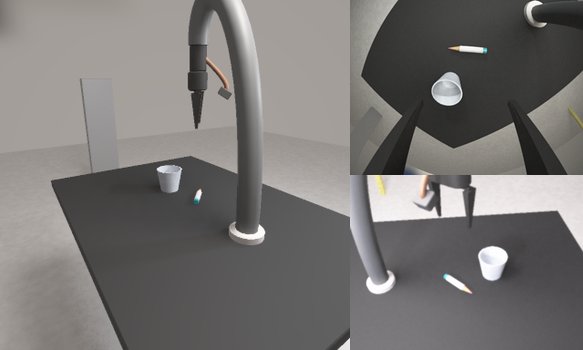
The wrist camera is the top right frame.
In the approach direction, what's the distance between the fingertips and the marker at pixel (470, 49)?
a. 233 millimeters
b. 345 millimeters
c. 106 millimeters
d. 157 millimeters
a.
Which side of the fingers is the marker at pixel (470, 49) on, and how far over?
Right: 12 millimeters
